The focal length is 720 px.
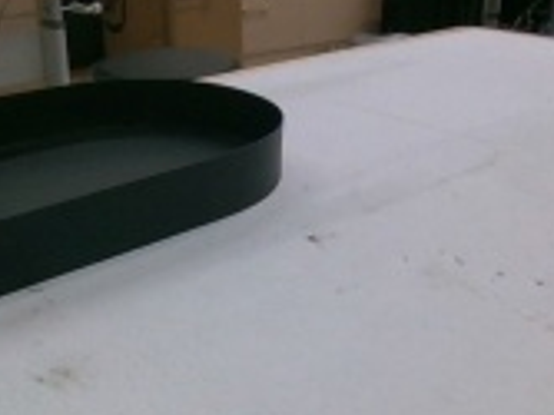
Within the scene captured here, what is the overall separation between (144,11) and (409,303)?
7.315 feet

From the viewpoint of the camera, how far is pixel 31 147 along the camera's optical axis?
39.9cm

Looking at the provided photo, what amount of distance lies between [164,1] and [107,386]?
2.164m

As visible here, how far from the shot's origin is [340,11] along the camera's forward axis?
11.175 ft

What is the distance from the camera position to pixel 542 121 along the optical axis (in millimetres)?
469

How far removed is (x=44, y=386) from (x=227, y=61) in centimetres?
132.3

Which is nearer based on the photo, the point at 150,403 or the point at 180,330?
the point at 150,403

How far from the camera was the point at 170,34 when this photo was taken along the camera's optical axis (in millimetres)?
2261

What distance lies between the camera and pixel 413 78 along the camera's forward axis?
56.8 cm

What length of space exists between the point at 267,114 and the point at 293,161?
2.9 cm

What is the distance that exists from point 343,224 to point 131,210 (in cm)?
9.4

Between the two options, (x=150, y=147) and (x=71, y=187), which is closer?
(x=71, y=187)

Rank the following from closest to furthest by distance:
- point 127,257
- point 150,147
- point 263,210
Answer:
point 127,257 → point 263,210 → point 150,147

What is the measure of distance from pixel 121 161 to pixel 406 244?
0.166 metres

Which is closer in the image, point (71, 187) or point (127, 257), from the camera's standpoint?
point (127, 257)

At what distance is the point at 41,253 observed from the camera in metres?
0.261

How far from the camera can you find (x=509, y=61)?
2.064 feet

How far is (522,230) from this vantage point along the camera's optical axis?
0.321 m

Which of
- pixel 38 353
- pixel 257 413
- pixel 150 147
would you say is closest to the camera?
pixel 257 413

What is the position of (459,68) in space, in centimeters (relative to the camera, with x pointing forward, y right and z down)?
(60.2, 14.7, -11.4)

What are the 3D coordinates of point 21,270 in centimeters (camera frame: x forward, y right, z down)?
(25.8, -9.4, 2.3)

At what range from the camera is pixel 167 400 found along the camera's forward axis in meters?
0.208

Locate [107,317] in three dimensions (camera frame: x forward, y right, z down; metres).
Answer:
(0.247, -0.059, 0.038)
